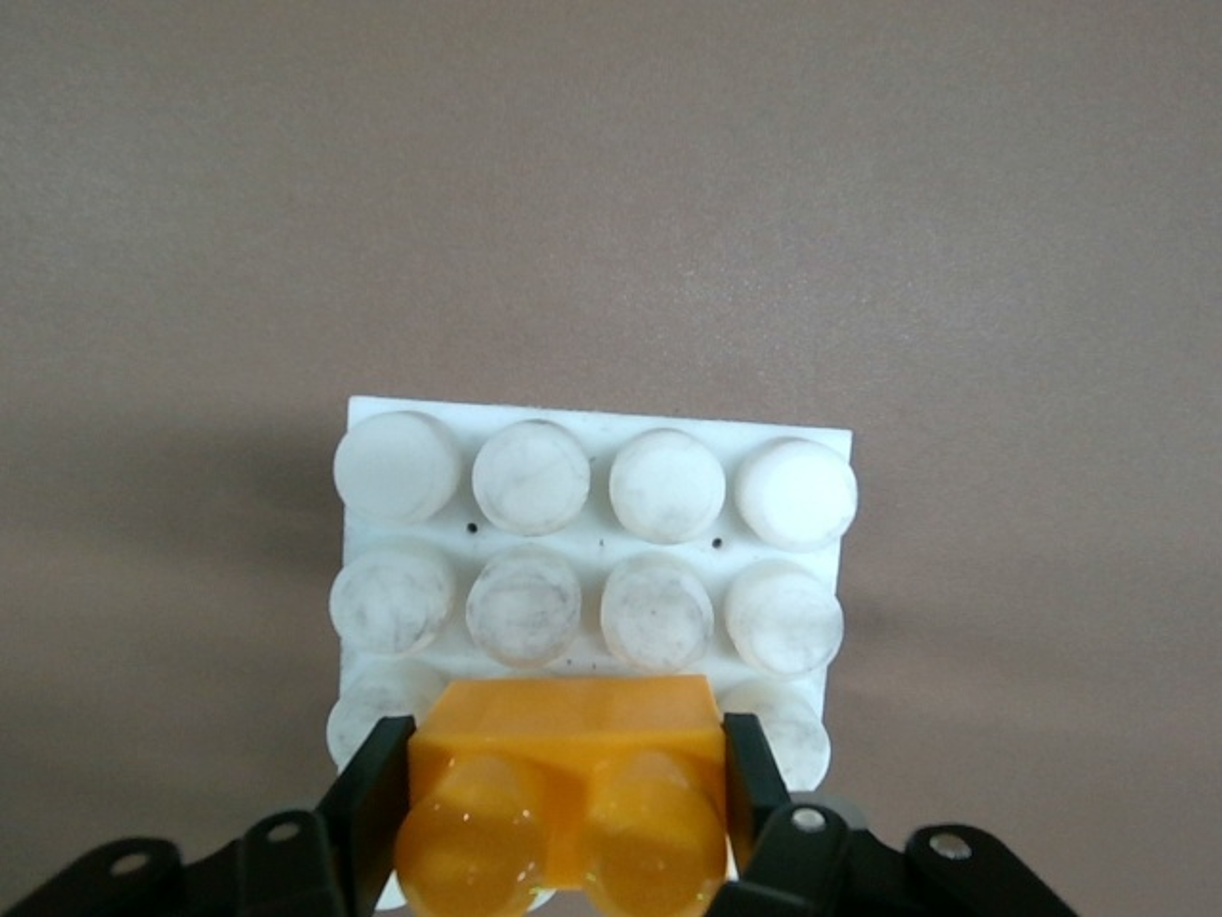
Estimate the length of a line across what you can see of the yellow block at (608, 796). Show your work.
Real span ≈ 6.0 cm
Edge pixels: (409, 796), (726, 796)
Span in pixels = 726 − 409 = 317 px
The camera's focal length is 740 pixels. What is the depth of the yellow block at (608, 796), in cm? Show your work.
Depth = focal length × real span / span in pixels = 740 × 6.0 / 317 = 14.0 cm
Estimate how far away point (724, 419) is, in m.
0.19
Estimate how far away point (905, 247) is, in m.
0.19
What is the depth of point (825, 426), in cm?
19.4
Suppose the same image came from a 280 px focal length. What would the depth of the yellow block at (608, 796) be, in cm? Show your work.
Depth = focal length × real span / span in pixels = 280 × 6.0 / 317 = 5.3 cm
